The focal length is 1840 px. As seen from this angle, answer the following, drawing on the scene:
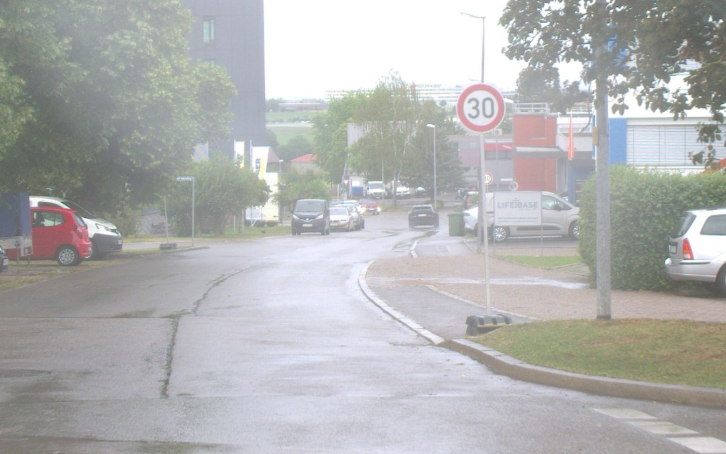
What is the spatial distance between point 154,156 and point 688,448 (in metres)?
41.8

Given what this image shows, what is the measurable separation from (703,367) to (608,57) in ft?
11.6

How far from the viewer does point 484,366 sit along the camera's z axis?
58.7ft

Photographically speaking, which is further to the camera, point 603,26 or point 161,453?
point 603,26

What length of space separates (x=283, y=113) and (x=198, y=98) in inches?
1179

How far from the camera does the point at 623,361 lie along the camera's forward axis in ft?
54.2

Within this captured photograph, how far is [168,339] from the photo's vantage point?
71.1 feet

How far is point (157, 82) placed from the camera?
42.4 metres

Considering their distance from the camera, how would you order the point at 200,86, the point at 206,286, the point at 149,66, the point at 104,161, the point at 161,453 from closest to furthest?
the point at 161,453 < the point at 206,286 < the point at 149,66 < the point at 104,161 < the point at 200,86

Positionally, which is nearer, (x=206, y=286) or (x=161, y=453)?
(x=161, y=453)

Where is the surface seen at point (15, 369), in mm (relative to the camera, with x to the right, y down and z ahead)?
(-3292, 1340, 17397)

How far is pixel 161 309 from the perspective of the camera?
27.9 meters

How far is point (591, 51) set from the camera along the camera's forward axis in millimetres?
17974

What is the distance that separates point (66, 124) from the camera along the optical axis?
43741 millimetres

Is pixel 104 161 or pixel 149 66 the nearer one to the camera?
pixel 149 66

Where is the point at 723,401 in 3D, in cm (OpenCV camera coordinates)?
(270, 130, 1390)

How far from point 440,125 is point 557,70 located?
443 cm

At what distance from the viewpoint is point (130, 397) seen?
14.6 m

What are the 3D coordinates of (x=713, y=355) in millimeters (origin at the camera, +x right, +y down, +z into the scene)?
(3107, 1131, 16430)

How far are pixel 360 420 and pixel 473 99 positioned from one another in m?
9.98

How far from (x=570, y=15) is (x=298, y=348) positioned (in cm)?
470

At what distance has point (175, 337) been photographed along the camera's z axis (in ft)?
71.3

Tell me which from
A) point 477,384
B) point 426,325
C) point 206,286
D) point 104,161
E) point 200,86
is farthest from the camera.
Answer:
point 200,86
